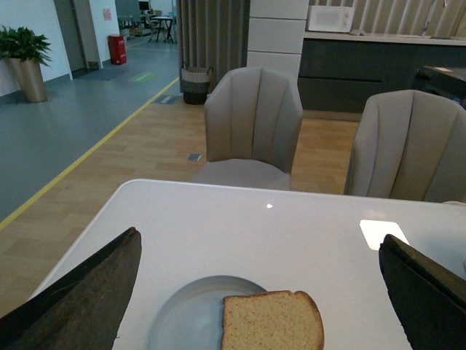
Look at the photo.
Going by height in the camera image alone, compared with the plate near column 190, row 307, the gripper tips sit higher.
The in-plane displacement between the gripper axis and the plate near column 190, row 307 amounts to 3 inches to the left and 13 inches down.
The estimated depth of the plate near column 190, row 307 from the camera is 18 inches.
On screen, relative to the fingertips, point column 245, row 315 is lower.
